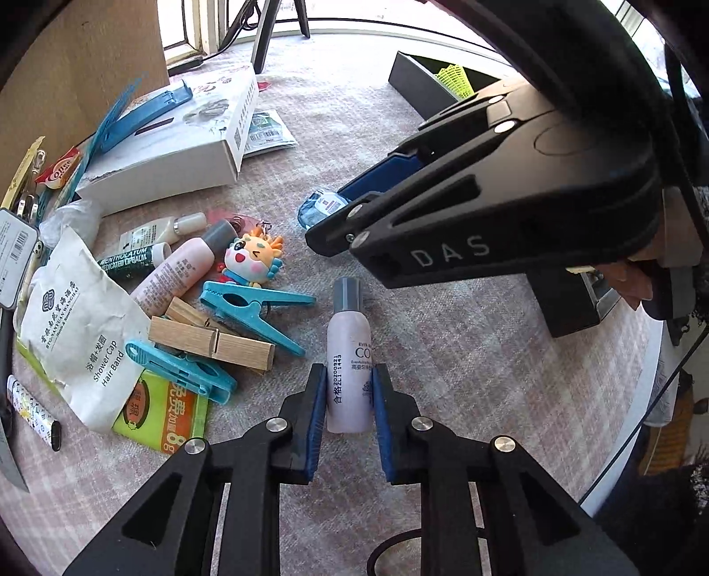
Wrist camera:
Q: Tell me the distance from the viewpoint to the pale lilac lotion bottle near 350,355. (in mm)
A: Close to 114 millimetres.
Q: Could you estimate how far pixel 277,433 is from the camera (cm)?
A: It's 7.2 centimetres away.
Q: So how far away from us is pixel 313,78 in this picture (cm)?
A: Its depth is about 22.2 centimetres.
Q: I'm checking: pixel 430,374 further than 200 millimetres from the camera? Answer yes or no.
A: no
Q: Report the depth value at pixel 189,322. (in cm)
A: Depth: 10.6 centimetres.
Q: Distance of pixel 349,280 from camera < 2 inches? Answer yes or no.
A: no
